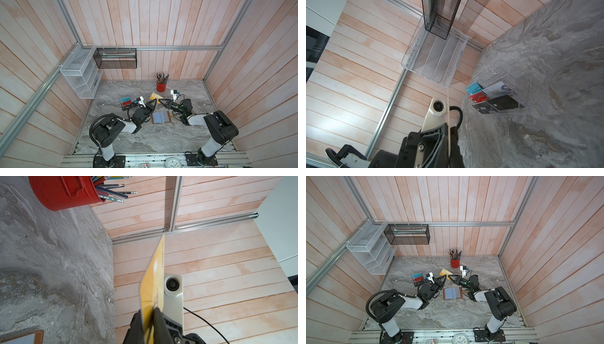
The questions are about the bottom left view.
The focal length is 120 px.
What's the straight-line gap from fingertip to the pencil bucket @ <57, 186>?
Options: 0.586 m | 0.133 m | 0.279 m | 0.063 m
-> 0.279 m
